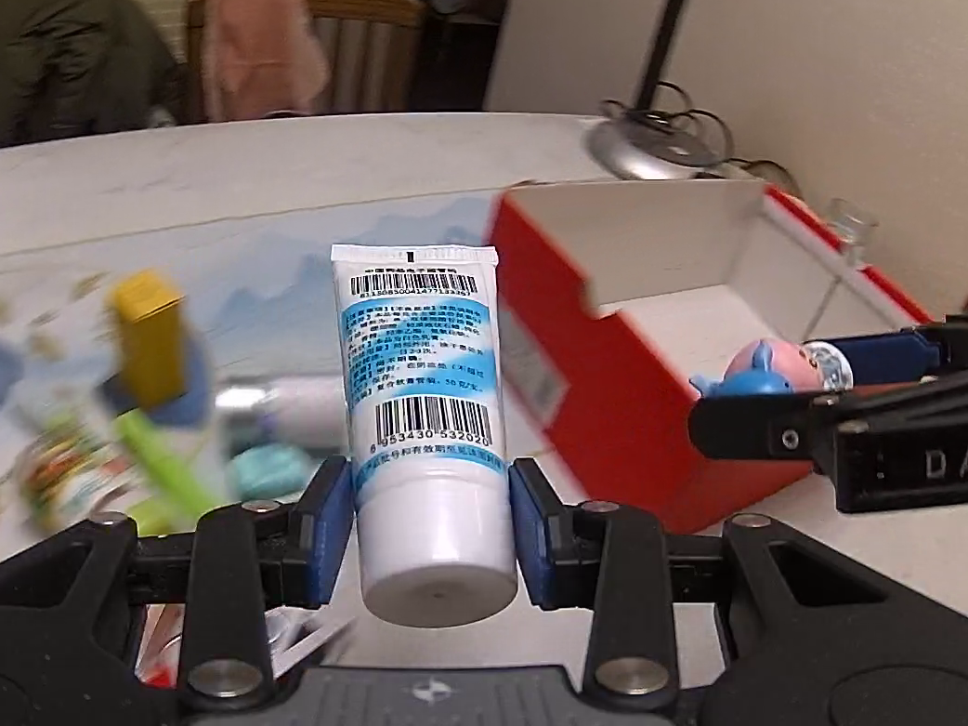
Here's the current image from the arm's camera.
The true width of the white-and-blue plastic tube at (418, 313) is 1.3 in.
